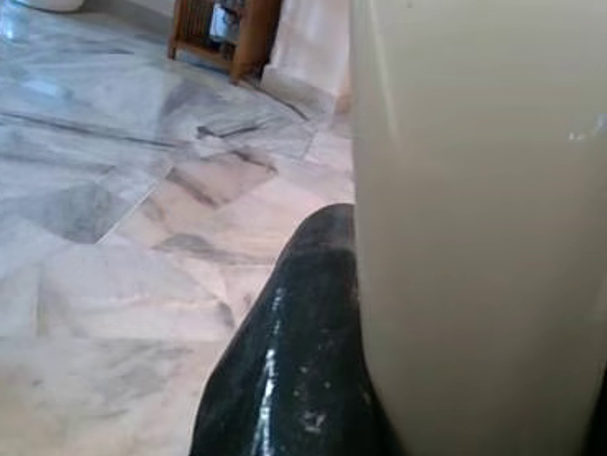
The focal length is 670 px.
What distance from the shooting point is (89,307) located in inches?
52.40

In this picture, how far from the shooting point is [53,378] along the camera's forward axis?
3.780 ft

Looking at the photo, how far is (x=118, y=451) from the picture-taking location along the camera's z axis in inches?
41.13

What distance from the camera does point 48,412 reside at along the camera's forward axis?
108.6cm

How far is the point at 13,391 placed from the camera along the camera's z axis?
1.110 meters

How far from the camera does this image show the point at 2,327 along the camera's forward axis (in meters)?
1.235

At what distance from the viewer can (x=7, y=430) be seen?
1.041 m

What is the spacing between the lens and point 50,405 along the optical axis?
1097mm

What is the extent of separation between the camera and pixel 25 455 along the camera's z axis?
1.009 meters
